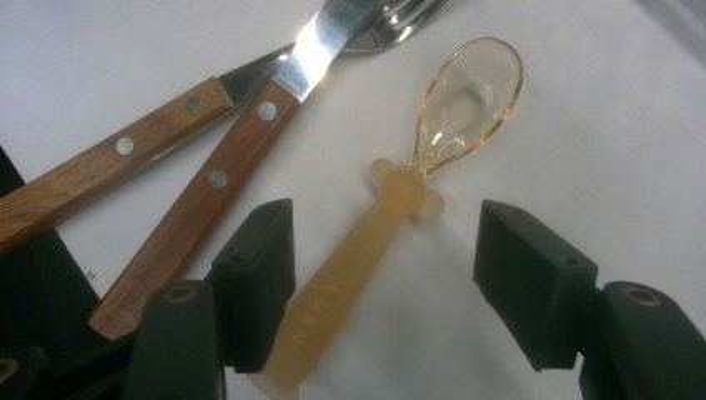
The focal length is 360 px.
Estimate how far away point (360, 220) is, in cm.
11.5
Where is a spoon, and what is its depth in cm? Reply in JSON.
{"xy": [477, 84], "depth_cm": 13.1}
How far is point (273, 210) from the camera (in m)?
0.090
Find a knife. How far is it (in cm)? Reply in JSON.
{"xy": [343, 19], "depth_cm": 12.5}
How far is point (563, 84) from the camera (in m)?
0.130
